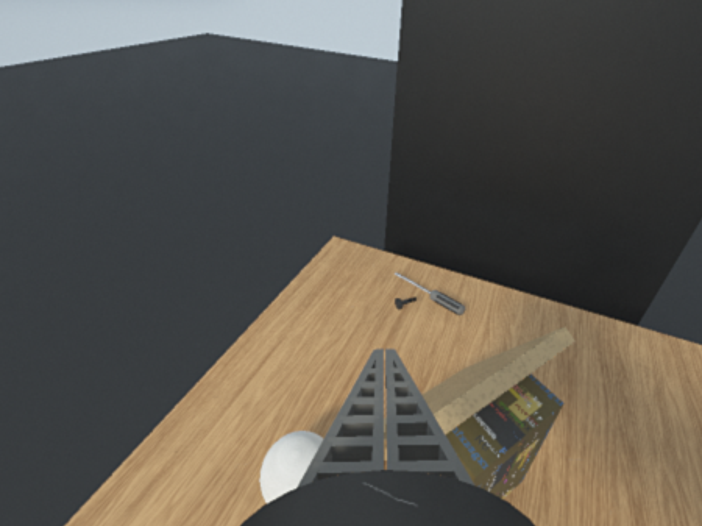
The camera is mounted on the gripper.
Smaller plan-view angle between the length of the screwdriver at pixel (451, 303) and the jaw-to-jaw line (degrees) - 40 deg
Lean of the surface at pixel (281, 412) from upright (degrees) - 90 deg
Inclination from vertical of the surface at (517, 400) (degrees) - 90 deg
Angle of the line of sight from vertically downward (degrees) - 51 deg
